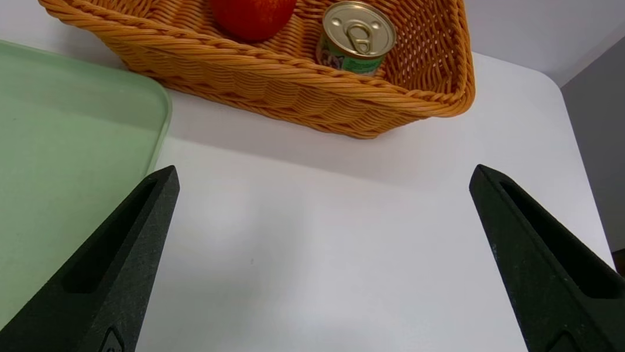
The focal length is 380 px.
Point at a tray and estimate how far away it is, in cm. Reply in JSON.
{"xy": [30, 133], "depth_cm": 27.0}
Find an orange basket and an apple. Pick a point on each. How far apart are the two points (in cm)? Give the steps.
Orange basket: pixel (275, 92), depth ≈ 27.9 cm
Apple: pixel (253, 4), depth ≈ 29.8 cm
Difference across the image ≈ 7.7 cm
Depth difference = 29.8 - 27.9 = 1.9 cm
Total distance = √(difference across the image² + depth difference²) = √(7.7² + 1.9²) = 7.9 cm
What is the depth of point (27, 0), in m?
0.328
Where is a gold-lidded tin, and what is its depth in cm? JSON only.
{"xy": [357, 36], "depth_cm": 32.7}
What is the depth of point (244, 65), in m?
0.234
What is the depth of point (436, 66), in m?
0.302
